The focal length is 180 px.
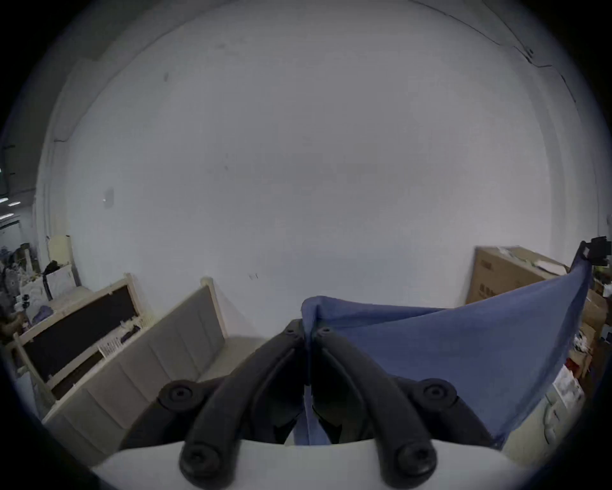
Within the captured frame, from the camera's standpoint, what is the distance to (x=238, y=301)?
92.2 cm

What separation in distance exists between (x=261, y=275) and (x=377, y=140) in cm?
84.0

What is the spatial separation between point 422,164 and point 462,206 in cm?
32.3

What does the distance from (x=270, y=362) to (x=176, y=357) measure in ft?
2.678

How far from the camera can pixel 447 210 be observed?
2.359 ft

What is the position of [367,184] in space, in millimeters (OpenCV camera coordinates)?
(269, -270, 737)

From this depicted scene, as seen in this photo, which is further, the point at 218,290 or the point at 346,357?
the point at 218,290

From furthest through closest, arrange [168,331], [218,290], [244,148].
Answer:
[218,290] → [244,148] → [168,331]

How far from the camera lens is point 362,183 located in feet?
2.421

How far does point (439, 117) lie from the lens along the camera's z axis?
597 mm

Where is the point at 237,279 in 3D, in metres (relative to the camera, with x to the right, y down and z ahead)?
(-0.356, 0.177, 0.893)

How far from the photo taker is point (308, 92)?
64.6cm

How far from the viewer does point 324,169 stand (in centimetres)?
73.9

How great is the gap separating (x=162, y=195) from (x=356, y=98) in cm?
116.0

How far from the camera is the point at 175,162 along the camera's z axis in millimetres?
772

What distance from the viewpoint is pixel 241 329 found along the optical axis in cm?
96.2

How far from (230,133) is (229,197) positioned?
323 millimetres

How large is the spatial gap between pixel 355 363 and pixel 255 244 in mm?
825

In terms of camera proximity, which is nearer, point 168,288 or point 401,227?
point 401,227

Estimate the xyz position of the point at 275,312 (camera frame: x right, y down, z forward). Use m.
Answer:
(-0.163, 0.355, 0.914)

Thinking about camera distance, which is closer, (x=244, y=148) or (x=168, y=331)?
(x=168, y=331)

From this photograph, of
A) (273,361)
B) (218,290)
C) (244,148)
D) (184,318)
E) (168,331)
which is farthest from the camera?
(218,290)

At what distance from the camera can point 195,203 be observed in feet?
2.692
